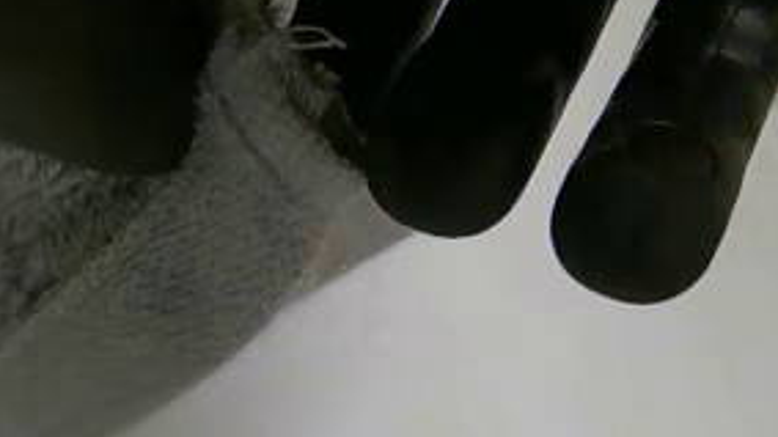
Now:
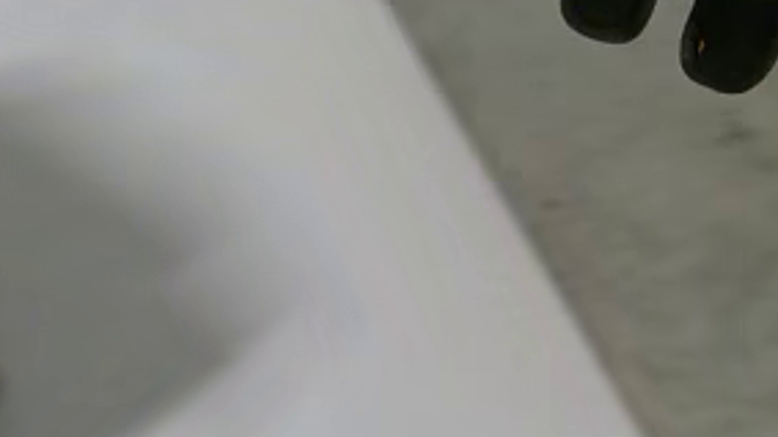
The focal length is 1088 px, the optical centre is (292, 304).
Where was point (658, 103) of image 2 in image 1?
out of view
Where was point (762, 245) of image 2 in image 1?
out of view
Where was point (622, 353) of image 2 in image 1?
out of view
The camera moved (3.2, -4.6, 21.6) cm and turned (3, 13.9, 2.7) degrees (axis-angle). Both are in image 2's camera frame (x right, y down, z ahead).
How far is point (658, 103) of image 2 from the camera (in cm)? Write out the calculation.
Match in image 1: out of view, so can't triangulate
Depth ~ 48.9 cm
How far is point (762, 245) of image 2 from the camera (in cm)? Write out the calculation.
Match in image 1: out of view, so can't triangulate
Depth ~ 48.9 cm
